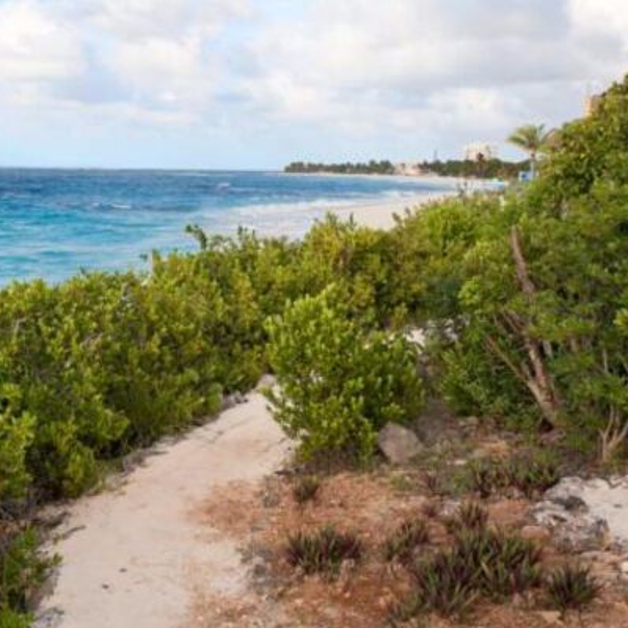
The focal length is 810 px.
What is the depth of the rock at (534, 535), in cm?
549.6
